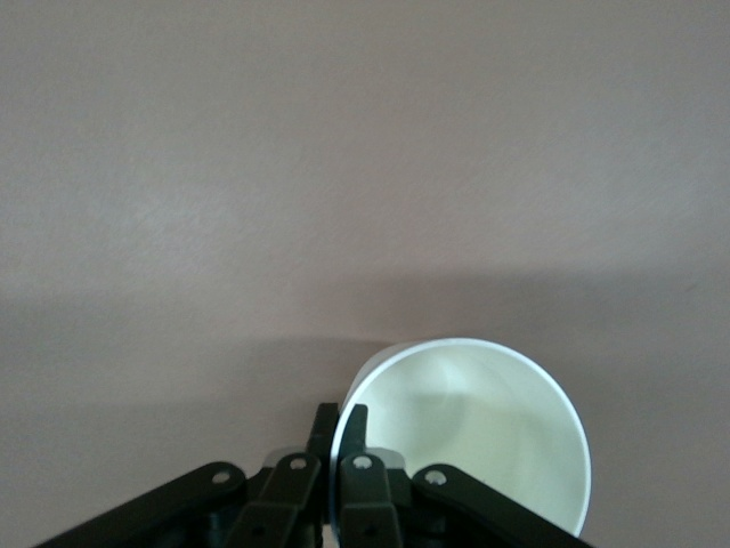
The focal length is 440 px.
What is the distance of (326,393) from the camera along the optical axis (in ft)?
0.723

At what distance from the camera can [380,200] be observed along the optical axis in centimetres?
21.8

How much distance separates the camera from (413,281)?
8.68 inches

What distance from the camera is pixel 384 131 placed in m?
0.217

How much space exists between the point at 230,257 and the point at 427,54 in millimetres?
138

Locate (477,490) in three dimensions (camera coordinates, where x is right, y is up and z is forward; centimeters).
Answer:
(2.6, -5.1, 10.7)

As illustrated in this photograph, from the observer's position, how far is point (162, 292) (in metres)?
0.214

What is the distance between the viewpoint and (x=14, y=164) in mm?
208

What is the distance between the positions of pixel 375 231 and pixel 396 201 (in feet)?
0.058

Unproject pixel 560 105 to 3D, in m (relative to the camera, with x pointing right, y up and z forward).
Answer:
(0.097, 0.087, 0.221)

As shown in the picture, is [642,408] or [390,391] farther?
[642,408]

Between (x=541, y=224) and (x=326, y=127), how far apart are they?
0.117 metres

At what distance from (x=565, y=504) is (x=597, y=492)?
0.345 ft

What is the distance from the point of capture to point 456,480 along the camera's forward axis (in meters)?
0.110

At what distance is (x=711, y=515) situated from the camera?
0.234 meters

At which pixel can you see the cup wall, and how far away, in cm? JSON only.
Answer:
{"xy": [479, 417], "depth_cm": 19.7}
